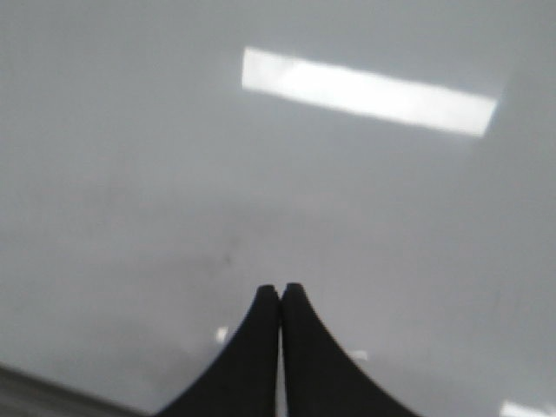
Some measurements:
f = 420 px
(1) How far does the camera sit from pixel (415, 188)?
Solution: 18.4 cm
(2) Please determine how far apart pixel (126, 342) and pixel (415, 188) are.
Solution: 13.9 cm
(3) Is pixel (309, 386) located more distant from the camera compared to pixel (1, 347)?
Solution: no
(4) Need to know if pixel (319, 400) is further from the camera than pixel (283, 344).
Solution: no
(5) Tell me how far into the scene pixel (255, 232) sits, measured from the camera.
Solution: 18.5 cm
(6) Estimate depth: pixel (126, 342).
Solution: 18.0 cm
